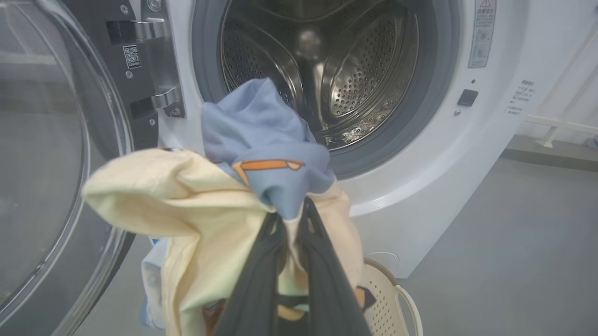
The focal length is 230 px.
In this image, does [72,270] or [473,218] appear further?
[473,218]

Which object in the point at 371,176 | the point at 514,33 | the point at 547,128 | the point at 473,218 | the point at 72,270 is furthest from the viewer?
the point at 547,128

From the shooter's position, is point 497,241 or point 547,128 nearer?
point 497,241

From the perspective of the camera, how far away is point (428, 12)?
0.252m

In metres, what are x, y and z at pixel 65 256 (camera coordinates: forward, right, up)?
(0.160, -0.173, -0.070)

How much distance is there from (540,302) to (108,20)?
0.952m

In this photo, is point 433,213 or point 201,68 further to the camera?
point 433,213

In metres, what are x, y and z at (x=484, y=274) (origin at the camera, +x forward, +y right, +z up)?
(0.583, 0.489, -0.296)

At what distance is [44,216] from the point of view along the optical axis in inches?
6.19

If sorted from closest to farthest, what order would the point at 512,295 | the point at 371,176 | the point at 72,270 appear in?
the point at 72,270 → the point at 371,176 → the point at 512,295

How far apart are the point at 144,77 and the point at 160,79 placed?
0.030m

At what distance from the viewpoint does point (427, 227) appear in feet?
1.401

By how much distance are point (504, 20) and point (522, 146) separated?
52.40 inches

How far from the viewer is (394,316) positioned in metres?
0.396

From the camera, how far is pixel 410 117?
0.316 m

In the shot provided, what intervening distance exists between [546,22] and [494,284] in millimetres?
616

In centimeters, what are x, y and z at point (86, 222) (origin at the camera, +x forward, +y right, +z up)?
(17.3, -16.8, -4.7)

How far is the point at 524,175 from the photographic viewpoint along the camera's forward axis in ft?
3.390

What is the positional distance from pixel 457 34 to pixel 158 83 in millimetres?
340

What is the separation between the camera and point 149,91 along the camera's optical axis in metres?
0.234

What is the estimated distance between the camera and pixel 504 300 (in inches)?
20.69

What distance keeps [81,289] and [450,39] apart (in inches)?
16.03

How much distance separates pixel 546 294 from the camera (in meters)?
0.545
